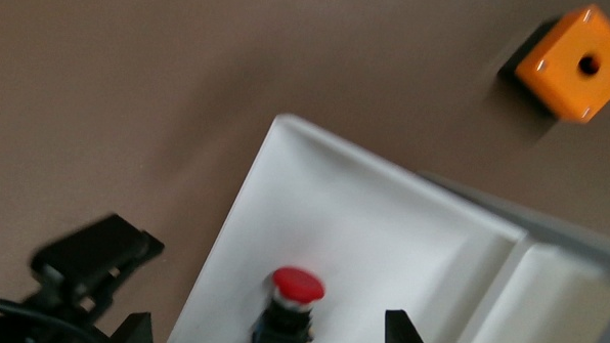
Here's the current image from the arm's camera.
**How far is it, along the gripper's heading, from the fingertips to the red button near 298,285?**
The red button near 298,285 is 134mm ahead.

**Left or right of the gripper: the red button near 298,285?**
For the red button near 298,285, it's right.

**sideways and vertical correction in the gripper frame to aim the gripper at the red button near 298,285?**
The gripper should go 14mm to the right and 41mm down.

